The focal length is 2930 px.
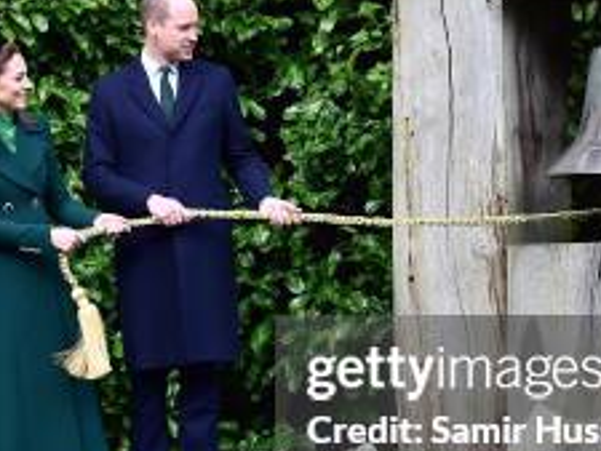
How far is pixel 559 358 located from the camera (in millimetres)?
10457

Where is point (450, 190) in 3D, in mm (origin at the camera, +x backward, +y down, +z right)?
(-10706, -126, 543)

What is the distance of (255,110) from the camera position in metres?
11.7

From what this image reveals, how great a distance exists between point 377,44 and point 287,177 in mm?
704

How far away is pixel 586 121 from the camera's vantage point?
33.8 feet

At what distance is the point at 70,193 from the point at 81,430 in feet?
2.83

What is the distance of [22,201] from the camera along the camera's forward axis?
33.8 feet

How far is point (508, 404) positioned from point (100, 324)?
1514 mm

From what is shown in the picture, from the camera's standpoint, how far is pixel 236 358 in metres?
10.6

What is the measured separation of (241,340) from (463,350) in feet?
4.43

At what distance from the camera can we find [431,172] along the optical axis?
10757 millimetres

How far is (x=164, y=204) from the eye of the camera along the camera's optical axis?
1023 cm

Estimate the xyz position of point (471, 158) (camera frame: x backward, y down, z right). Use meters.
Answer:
(-10.65, -0.24, 0.62)

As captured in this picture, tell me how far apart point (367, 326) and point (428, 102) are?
45.7 inches

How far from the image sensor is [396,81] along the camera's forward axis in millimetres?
10873

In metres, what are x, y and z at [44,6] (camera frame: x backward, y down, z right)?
(-11.27, -0.85, -0.99)

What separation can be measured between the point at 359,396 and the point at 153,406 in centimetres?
126

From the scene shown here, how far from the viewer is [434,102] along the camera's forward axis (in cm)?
1073
